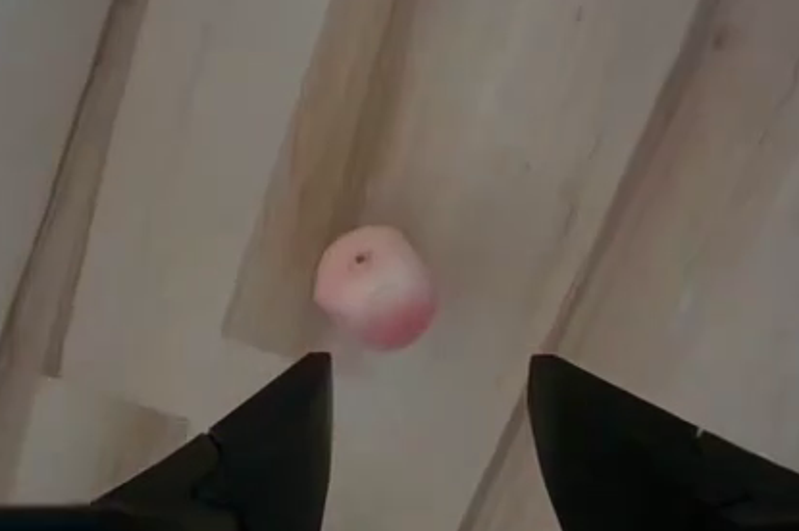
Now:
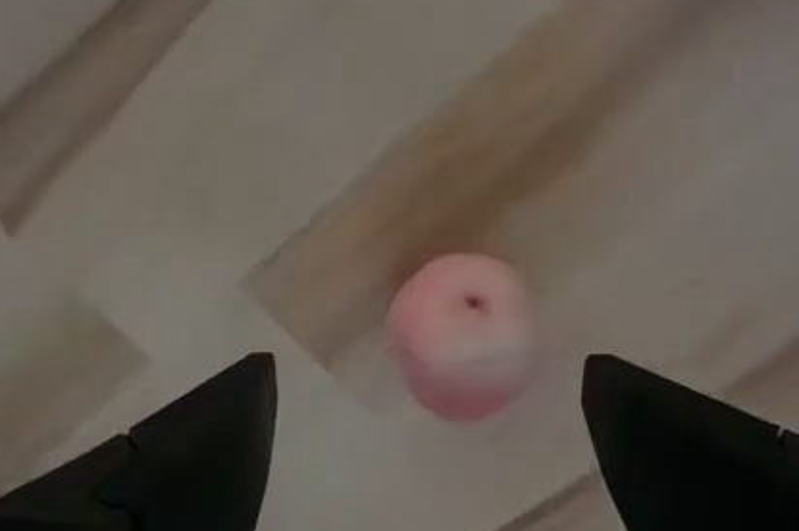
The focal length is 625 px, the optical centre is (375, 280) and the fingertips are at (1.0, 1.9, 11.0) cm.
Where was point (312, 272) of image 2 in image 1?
[264, 299]
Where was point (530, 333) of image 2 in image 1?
[417, 262]
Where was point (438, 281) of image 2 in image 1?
[338, 258]
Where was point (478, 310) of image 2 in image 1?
[366, 261]
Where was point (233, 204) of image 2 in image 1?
[189, 280]
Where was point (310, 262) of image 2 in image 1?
[259, 293]
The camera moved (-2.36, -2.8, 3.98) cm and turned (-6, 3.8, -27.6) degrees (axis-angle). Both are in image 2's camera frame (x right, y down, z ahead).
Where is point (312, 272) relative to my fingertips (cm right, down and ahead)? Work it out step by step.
Same point in image 1: (264, 299)
Lens distortion: small
Without the rotation = (264, 299) rotated by (6, -3.8, 27.6) degrees = (241, 171)
Parallax in y = 171 − 272 = -101 px
Pixels from centre = 171 − 280 = -109 px
Depth = (focal length × move down − pixels from centre × move ahead) ÷ parallax = (625 × (-2.8) − (-109) × 3.98) ÷ (-101) = (-1750 − (-433.82)) ÷ (-101) = -1316.18 ÷ (-101) = 13.0 cm
Right of the camera = (x − centre x) × depth ÷ focal length = (312 − 375) × 13.0 ÷ 625 = -1.3 cm
Down from the camera = (y − centre y) × depth ÷ focal length = (272 − 280) × 13.0 ÷ 625 = -0.2 cm
From the fingertips = (right, down, depth) − fingertips = (-1.3, -0.2, 13.0) − (1.0, 1.9, 11.0) = (-2.3, -2.1, 2.0) cm
Is that point where the fingertips would close? no
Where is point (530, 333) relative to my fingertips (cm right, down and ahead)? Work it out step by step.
Same point in image 1: (417, 262)
Lens distortion: small
Without the rotation = (417, 262) rotated by (6, -3.8, 27.6) degrees = (396, 211)
Parallax in x = 396 − 530 = -134 px
Pixels from centre = 396 − 375 = 21 px
Depth = (focal length × move right − pixels from centre × move ahead) ÷ parallax = (625 × (-2.36) − 21 × 3.98) ÷ (-134) = (-1475 − 83.58) ÷ (-134) = -1558.58 ÷ (-134) = 11.6 cm
Right of the camera = (x − centre x) × depth ÷ focal length = (530 − 375) × 11.6 ÷ 625 = 2.9 cm
Down from the camera = (y − centre y) × depth ÷ focal length = (333 − 280) × 11.6 ÷ 625 = 1.0 cm
From the fingertips = (right, down, depth) − fingertips = (2.9, 1.0, 11.6) − (1.0, 1.9, 11.0) = (1.9, -0.9, 0.6) cm
Is that point where the fingertips would close? maybe
